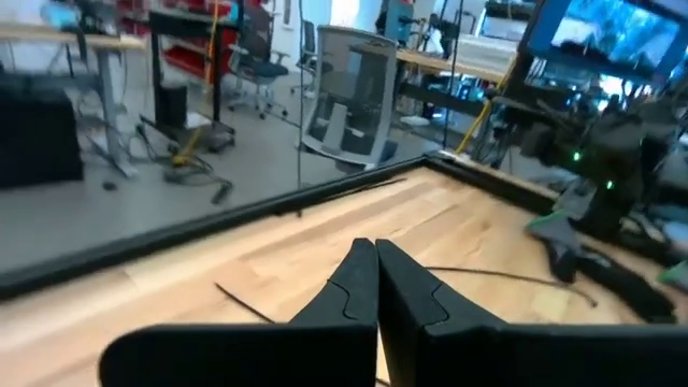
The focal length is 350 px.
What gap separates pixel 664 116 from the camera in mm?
521

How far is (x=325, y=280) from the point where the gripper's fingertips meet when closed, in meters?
0.293

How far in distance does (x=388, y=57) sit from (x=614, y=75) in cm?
90.4

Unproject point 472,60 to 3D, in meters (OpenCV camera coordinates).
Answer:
(0.823, -0.892, 2.268)

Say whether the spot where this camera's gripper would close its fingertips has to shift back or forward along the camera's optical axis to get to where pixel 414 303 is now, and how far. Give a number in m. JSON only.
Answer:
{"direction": "back", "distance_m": 0.043}

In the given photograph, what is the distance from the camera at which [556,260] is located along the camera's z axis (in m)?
0.491

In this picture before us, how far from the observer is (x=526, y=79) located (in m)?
1.026

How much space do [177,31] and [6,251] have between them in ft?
5.661

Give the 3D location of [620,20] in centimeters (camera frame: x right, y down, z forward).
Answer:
(83.9, -53.9, 105.4)

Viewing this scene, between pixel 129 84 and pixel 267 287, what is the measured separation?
11.236 ft

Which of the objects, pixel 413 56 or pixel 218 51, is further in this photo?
pixel 218 51

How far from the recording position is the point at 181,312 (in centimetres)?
31.8

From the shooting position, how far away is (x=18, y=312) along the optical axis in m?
0.291

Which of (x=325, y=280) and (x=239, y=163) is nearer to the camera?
(x=325, y=280)

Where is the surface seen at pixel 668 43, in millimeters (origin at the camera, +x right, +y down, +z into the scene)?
(1104, -527, 1186)

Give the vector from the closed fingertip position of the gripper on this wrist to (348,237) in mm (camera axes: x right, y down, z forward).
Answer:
(-7, 36, 367)

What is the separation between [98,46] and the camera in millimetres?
1815

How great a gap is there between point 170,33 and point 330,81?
4.581 feet

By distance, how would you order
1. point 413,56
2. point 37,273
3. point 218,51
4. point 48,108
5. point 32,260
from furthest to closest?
point 218,51, point 413,56, point 48,108, point 32,260, point 37,273

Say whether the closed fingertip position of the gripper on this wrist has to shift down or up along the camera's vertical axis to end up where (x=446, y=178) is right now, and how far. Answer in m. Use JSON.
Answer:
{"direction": "up", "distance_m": 0.058}

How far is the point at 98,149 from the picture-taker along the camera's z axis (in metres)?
2.437

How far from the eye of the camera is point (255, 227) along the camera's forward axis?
0.463 m

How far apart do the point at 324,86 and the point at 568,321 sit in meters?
1.750

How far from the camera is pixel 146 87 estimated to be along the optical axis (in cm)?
301.7

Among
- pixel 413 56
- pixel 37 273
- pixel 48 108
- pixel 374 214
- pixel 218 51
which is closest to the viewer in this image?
pixel 37 273

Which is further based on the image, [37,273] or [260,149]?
[260,149]

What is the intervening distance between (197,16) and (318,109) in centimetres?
132.4
